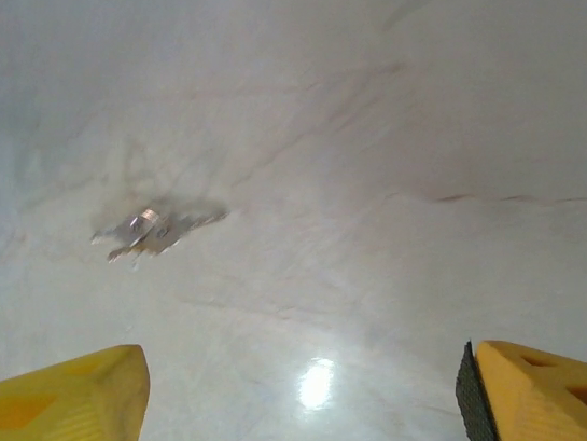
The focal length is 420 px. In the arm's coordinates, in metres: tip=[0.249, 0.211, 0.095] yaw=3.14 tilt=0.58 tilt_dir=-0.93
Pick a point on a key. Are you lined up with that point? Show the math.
Key: pixel (151, 230)
Going straight down, the gripper lands at: (384, 293)
Offset right in the picture ≈ -0.118 m
Offset up in the picture ≈ 0.024 m
Picture right, in the arm's axes = (cos(yaw), sin(yaw)) = (cos(3.14), sin(3.14)) = (-1.000, 0.002)
Picture up, in the arm's axes = (-sin(yaw), cos(yaw)) = (-0.002, -1.000)
Move = offset right × picture right + offset up × picture up = -0.118 × (-1.000, 0.002) + 0.024 × (-0.002, -1.000) = (0.118, -0.024) m
New position = tip + move = (0.249, 0.211) + (0.118, -0.024) = (0.367, 0.187) m
Length of the move = √(0.118² + (-0.024)²) = 0.120 m
Lined up (within 0.02 m)? 0.120 ≥ 0.02, so no
